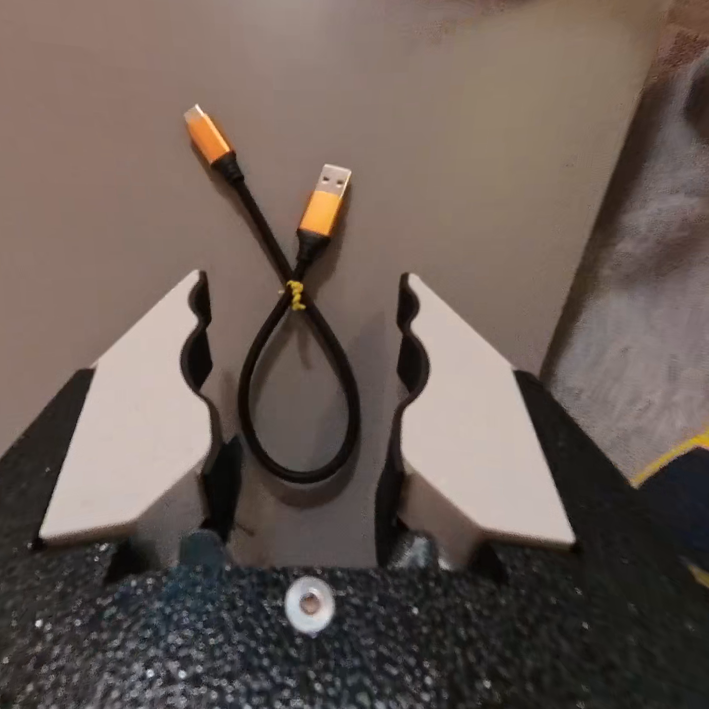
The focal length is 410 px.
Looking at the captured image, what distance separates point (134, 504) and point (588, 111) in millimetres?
209

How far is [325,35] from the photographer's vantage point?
0.165 meters

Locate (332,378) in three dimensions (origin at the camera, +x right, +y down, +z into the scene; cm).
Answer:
(-1.1, 0.9, 17.5)

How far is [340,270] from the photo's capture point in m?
0.172

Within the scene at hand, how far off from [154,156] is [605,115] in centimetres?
18.9

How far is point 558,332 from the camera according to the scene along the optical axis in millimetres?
226

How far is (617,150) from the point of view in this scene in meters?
0.174

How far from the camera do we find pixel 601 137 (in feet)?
0.570

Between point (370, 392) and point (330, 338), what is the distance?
0.029m

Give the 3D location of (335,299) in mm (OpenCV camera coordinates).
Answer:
(-10, -24, 173)

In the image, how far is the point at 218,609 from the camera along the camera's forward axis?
0.050 metres

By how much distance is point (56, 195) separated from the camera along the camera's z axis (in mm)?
163

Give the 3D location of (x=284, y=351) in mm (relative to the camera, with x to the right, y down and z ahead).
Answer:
(-31, -2, 173)

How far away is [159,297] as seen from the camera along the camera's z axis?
0.169 m

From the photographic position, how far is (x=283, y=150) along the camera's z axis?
16.8 cm
